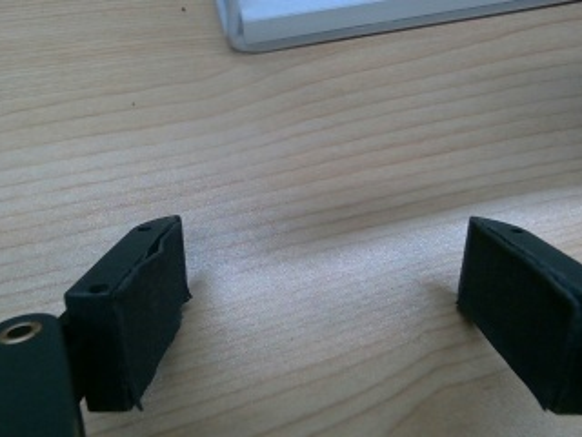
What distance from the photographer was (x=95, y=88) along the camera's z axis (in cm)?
14.2

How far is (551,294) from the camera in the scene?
0.065 m

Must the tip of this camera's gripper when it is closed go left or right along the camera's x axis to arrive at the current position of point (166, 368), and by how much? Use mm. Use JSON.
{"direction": "left", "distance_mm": 38}

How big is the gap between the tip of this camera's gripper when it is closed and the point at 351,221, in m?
0.013

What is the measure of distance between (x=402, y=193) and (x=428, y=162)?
16 millimetres

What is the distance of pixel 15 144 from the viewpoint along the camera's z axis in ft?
0.423

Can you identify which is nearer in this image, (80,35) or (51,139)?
(51,139)

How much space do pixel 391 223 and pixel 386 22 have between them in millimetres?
86

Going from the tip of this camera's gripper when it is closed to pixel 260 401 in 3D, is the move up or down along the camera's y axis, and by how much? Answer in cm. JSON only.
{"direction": "down", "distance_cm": 3.6}

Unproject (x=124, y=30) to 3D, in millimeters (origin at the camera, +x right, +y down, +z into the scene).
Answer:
(-68, -77, 158)

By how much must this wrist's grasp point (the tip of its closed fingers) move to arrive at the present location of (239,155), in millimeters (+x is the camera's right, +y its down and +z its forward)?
(-24, -28, 14)

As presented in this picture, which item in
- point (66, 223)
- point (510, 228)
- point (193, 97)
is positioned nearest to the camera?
point (510, 228)

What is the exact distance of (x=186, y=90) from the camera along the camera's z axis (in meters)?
0.142

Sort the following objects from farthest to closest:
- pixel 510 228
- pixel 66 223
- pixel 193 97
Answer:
pixel 193 97
pixel 66 223
pixel 510 228

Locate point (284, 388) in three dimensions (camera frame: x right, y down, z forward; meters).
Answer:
(-0.002, 0.041, 0.094)

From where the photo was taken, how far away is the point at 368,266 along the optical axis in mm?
110

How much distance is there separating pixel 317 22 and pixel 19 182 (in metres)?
0.116

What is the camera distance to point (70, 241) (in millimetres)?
112

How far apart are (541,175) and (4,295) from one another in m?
0.162

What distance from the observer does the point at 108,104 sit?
5.44 inches

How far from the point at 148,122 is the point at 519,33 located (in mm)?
149

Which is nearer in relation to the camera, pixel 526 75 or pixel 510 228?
pixel 510 228

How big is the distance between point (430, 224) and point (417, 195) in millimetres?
10

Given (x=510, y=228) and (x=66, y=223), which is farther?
(x=66, y=223)

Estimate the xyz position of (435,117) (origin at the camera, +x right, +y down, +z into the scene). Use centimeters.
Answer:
(5.0, -3.5, 13.7)

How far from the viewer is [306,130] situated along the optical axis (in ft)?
0.438

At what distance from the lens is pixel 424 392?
0.309ft
